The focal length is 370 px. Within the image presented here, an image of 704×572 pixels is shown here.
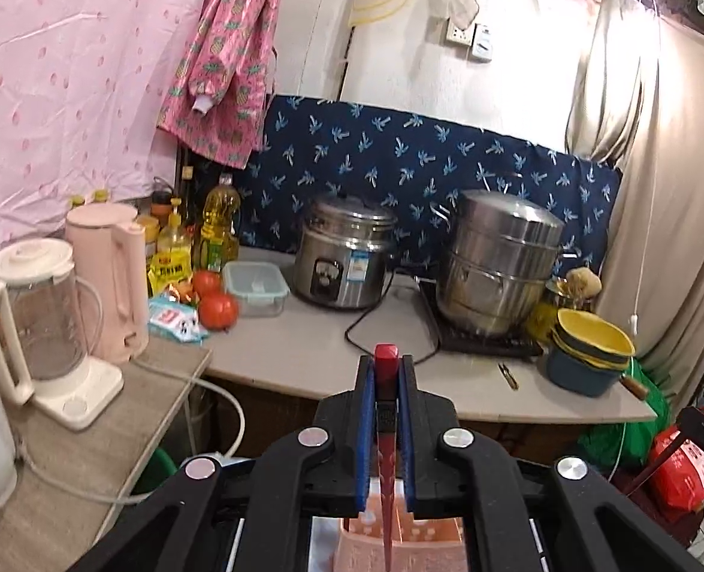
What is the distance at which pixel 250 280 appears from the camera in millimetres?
856

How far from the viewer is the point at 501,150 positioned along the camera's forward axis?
3.294ft

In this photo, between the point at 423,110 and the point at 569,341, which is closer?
the point at 569,341

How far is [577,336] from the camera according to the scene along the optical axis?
2.320 ft

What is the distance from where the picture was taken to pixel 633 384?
758 millimetres

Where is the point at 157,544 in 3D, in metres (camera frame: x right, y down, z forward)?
(-0.037, 0.047, 0.048)

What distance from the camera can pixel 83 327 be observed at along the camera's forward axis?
0.478 meters

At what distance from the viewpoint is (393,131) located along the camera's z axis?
1.006m

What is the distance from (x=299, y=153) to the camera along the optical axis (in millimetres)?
1059

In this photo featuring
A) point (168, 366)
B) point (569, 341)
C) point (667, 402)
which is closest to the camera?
point (168, 366)

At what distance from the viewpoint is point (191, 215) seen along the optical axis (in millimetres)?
914

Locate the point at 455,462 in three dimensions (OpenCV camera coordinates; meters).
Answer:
(0.021, 0.038, 0.070)

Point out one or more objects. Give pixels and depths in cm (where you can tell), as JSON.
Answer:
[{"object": "pink utensil basket", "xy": [402, 564], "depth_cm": 29.6}, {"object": "red chopstick", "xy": [386, 480]}, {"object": "pink kettle", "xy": [112, 275], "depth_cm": 47.4}, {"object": "rice cooker", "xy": [343, 257], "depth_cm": 86.4}, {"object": "blender", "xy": [44, 324]}, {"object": "counter", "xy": [289, 342], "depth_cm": 77.3}]

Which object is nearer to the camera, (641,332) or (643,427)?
(643,427)

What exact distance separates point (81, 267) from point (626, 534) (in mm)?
613

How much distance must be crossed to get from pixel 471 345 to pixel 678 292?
2.811 feet

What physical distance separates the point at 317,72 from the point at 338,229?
0.591 m

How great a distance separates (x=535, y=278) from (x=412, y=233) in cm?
46.4
